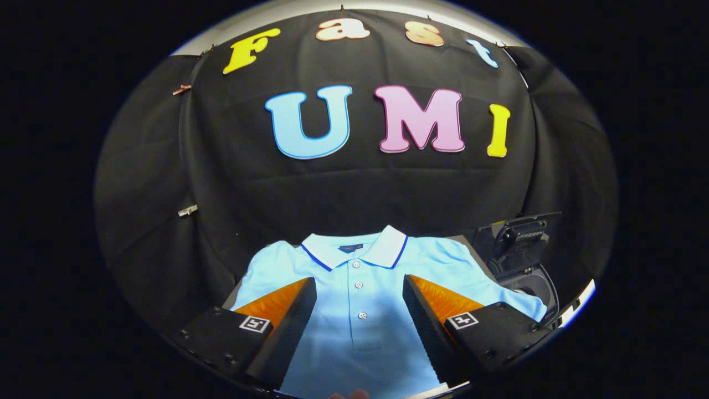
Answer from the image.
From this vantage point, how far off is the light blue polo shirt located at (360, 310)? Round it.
It's 0.17 m away.
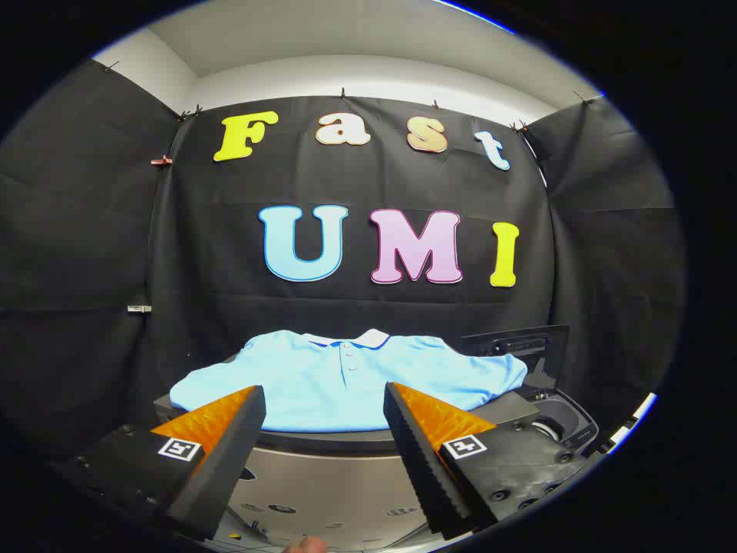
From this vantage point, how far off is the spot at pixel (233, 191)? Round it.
It's 0.85 m away.
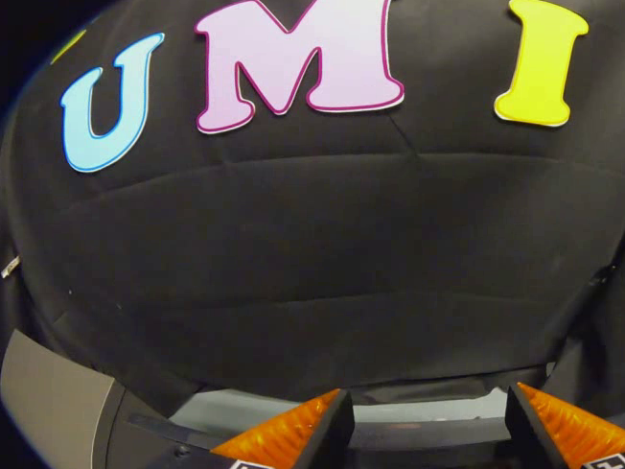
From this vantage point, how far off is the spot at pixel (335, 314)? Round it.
It's 0.72 m away.
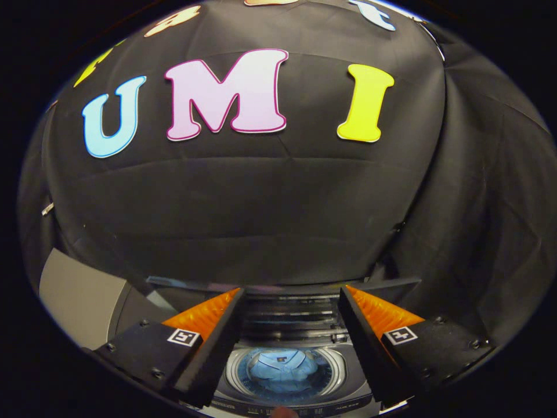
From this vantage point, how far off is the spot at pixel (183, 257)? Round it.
It's 0.79 m away.
